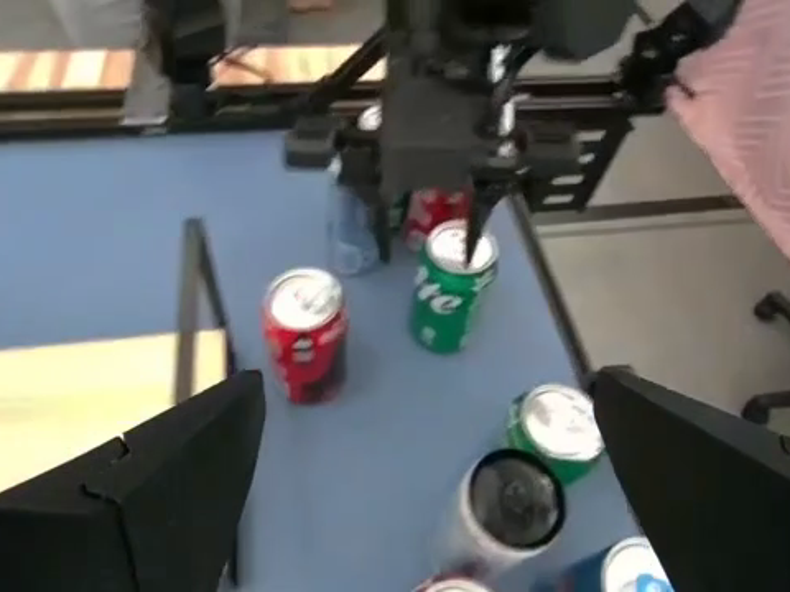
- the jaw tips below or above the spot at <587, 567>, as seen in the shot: above
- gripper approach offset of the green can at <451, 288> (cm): 31.5
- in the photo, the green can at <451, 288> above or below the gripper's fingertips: above
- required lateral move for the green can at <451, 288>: right
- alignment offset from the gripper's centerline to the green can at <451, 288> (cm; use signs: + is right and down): (4.6, 8.3)
